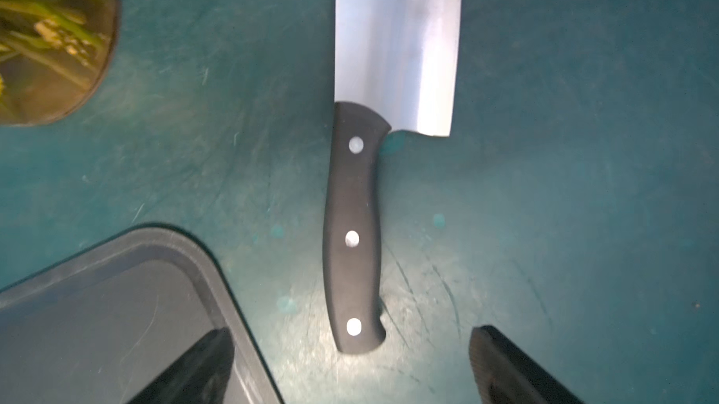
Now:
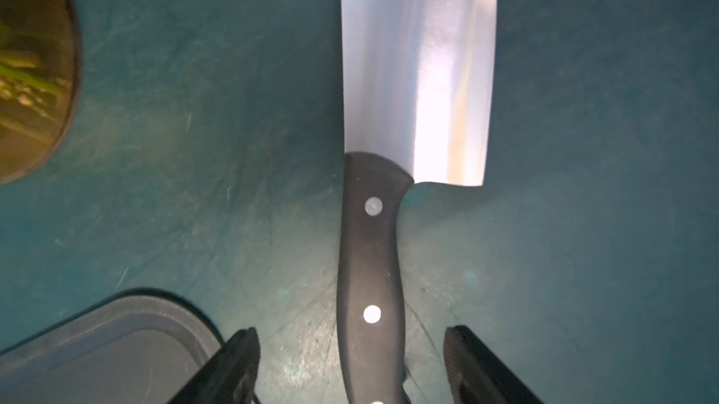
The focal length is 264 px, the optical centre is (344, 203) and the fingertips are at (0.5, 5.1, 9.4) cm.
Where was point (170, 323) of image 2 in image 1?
[177, 254]
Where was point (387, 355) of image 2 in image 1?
[364, 277]
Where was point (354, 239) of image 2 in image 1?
[339, 173]
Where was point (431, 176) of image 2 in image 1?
[406, 125]
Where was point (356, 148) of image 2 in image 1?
[344, 98]
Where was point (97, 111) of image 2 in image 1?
[129, 64]
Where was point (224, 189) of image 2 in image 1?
[231, 135]
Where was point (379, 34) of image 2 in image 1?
[366, 6]
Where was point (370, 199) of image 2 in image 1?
[353, 138]
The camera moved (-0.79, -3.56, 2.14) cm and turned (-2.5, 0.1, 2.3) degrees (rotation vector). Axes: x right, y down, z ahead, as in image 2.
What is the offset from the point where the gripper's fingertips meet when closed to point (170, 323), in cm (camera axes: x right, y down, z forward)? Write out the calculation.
Same point in image 1: (177, 254)
Lens distortion: small
With the camera's turn undone = (177, 254) rotated by (2.5, -0.1, -2.3) degrees = (180, 249)
Shift in y = 249 - 323 = -74 px
Pixels from centre = 249 - 203 = 46 px
Depth = (focal length * move down - pixels from centre * move ahead) / shift = (264 * (-3.56) - 46 * 2.14) / (-74) = (-939.84 - 98.44) / (-74) = -1038.28 / (-74) = 14.0 cm
Right of the camera ≈ -9.2 cm
Down from the camera ≈ 6.0 cm
From the fingertips = (right, down, depth) - fingertips = (-9.2, 6.0, 14.0) - (0.5, 5.1, 9.4) = (-9.7, 0.9, 4.6) cm
Between the fingers? no
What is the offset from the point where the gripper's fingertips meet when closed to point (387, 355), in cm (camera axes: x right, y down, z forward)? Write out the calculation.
Same point in image 1: (364, 277)
Lens distortion: small
With the camera's turn undone = (364, 277) rotated by (2.5, -0.1, -2.3) degrees = (366, 264)
Shift in y = 264 - 355 = -91 px
Pixels from centre = 264 - 203 = 61 px
Depth = (focal length * move down - pixels from centre * move ahead) / shift = (264 * (-3.56) - 61 * 2.14) / (-91) = (-939.84 - 130.54) / (-91) = -1070.38 / (-91) = 11.8 cm
Right of the camera ≈ 2.0 cm
Down from the camera ≈ 6.4 cm
From the fingertips = (right, down, depth) - fingertips = (2.0, 6.4, 11.8) - (0.5, 5.1, 9.4) = (1.5, 1.3, 2.4) cm
Between the fingers? no
